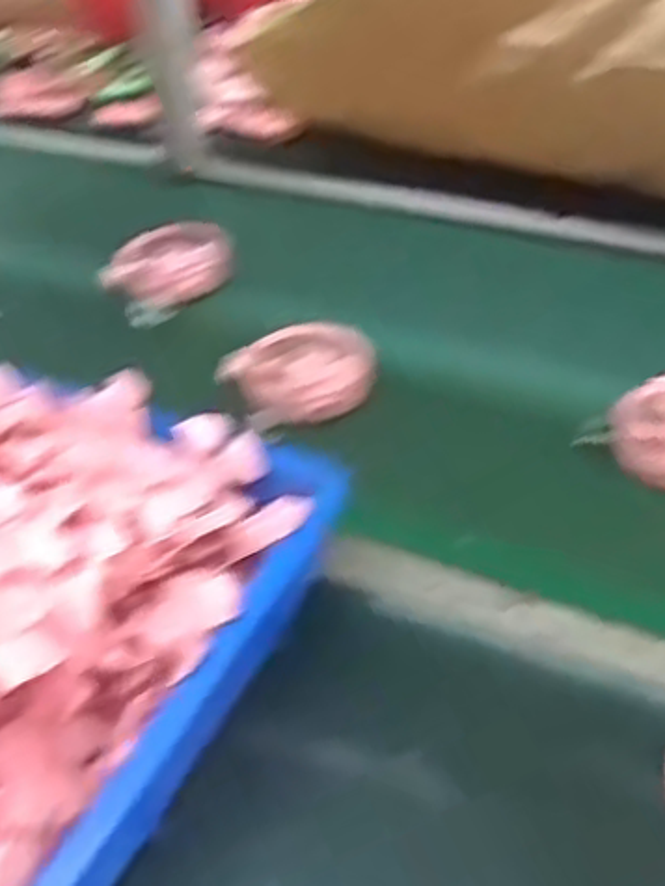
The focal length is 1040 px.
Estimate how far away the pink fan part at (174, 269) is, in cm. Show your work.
Edge pixels: (101, 284), (231, 239)
True size: about 12.2 cm
Size in pixels = sqrt((231 - 101)^2 + (284 - 239)^2) = 138 px
Depth = focal length * true size / size in pixels = 1040 * 12.2 / 138 = 91.9 cm
